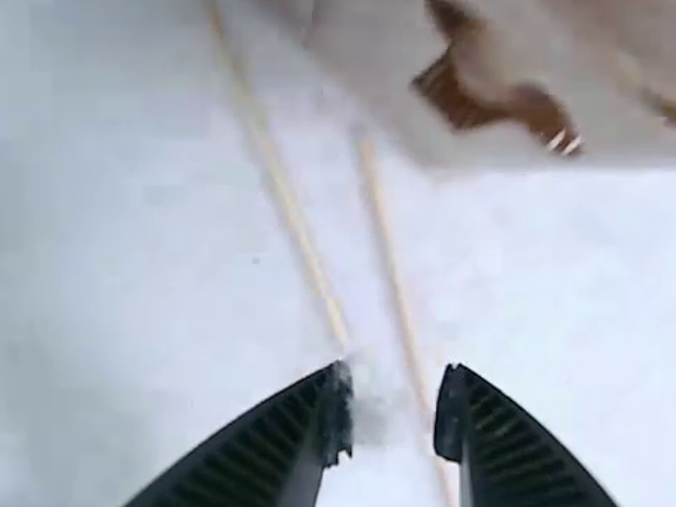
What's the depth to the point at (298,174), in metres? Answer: 0.260 m
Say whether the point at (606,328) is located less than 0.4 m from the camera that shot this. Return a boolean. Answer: true
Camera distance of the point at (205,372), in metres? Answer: 0.258 m
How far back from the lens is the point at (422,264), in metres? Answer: 0.268 m
